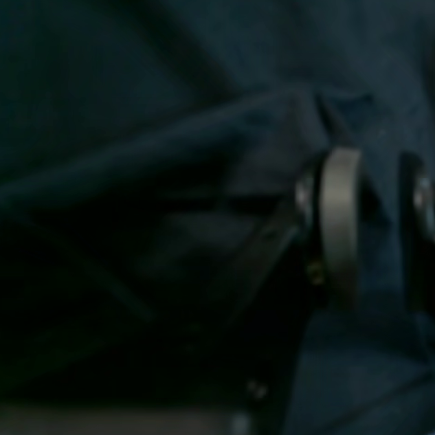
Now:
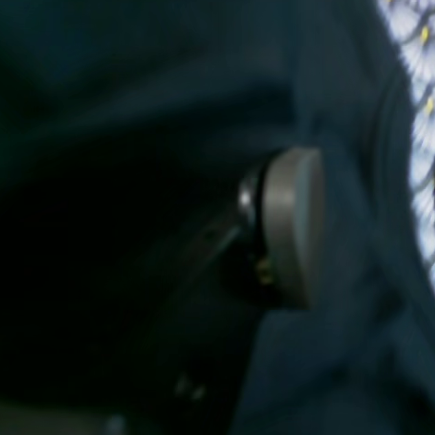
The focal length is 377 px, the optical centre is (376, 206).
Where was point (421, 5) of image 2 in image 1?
out of view
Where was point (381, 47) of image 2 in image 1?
out of view
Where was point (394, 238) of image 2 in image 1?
out of view
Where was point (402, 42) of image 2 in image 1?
out of view
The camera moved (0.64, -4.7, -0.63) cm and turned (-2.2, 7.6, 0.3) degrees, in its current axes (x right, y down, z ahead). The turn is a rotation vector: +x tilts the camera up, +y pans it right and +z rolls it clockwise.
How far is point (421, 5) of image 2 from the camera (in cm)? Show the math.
In image 1: out of view, so can't triangulate
Depth ≈ 20.5 cm
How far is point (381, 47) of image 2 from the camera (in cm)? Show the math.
In image 1: out of view, so can't triangulate
Depth ≈ 19.3 cm
